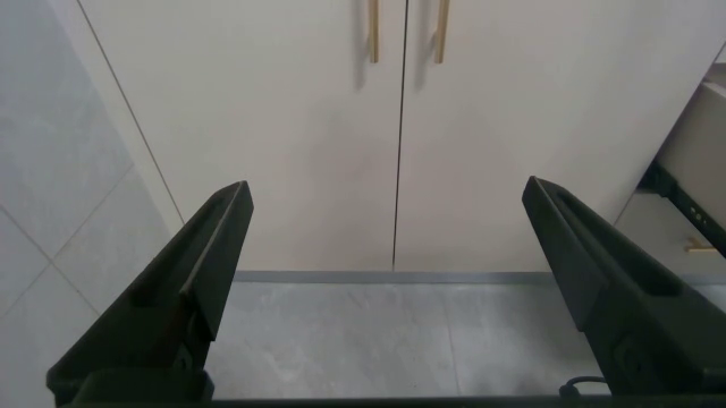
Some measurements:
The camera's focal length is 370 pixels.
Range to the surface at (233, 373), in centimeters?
It's roughly 76.6 cm from the lens.
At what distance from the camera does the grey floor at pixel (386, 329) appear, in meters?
The grey floor at pixel (386, 329) sits about 0.837 m away.
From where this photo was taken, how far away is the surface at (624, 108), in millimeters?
About 542 mm from the camera.
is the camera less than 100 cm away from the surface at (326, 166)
Yes.
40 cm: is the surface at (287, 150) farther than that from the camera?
Yes.
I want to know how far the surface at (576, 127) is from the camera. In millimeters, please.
Approximately 567 mm.
